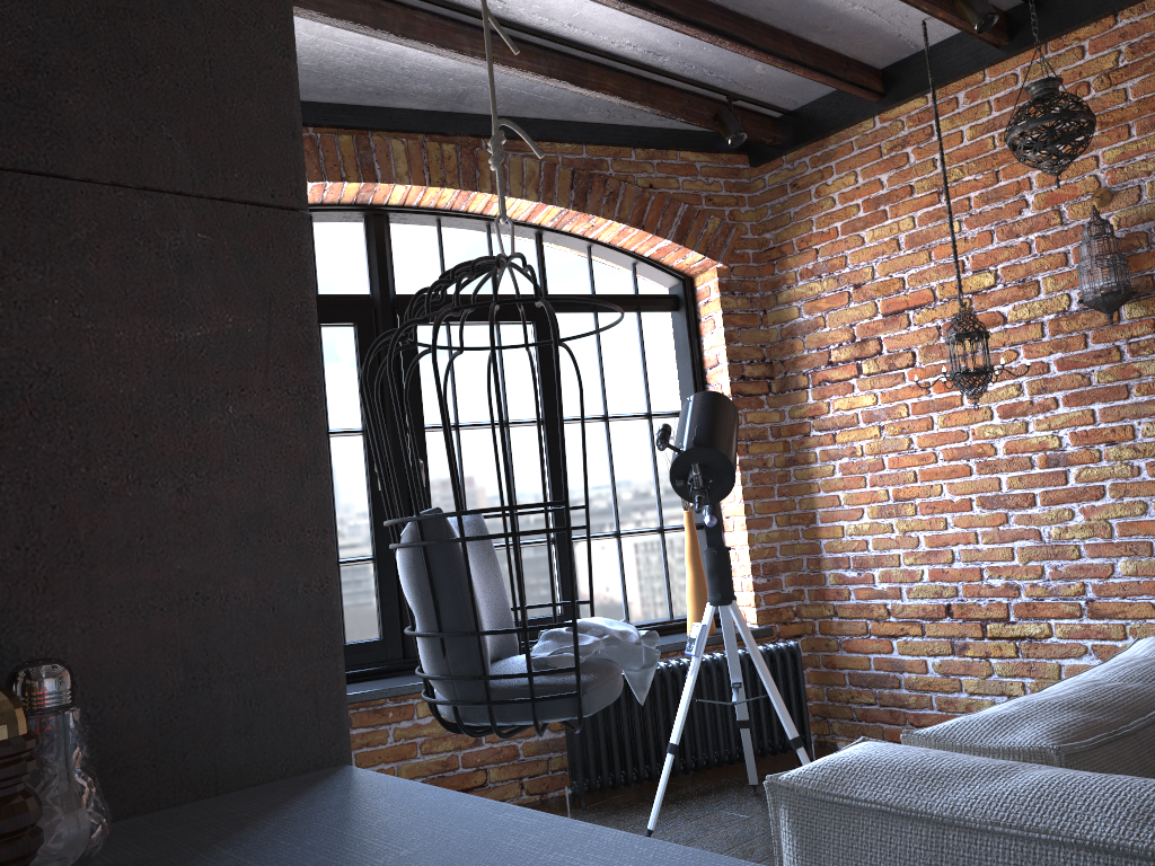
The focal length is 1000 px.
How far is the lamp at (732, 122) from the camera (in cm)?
408.6
